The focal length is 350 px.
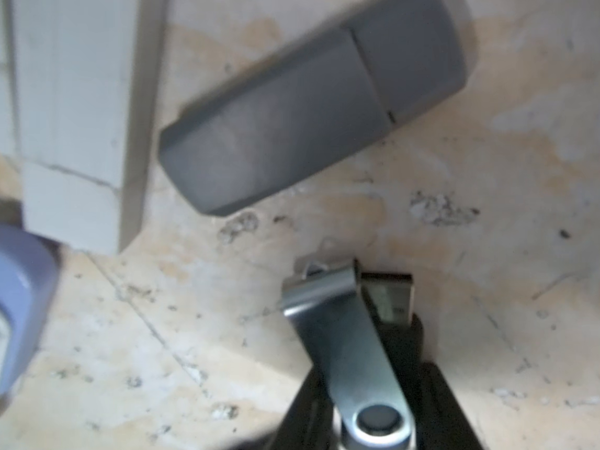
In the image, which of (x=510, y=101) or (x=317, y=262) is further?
(x=317, y=262)

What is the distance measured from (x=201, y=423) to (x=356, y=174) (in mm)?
85

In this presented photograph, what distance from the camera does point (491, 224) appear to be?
0.069 metres

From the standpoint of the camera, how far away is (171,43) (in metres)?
0.063

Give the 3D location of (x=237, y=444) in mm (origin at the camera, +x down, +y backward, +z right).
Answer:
(59, -115, -17)

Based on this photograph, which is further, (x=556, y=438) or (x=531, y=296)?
(x=556, y=438)

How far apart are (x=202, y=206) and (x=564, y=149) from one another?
71 mm

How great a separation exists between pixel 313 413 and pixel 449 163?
0.187 ft

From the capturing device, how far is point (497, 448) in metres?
0.102

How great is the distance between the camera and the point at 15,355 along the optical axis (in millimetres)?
95

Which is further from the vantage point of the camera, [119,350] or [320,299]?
[119,350]

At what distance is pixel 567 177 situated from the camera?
0.062m

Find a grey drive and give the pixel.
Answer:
(313, 93)

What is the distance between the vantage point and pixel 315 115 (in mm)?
60

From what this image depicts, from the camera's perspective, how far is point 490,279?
0.075 m

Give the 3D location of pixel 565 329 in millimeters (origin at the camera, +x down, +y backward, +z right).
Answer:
(24, -79, 65)

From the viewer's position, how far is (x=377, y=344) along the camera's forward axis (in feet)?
0.251

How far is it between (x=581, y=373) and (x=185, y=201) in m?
0.105
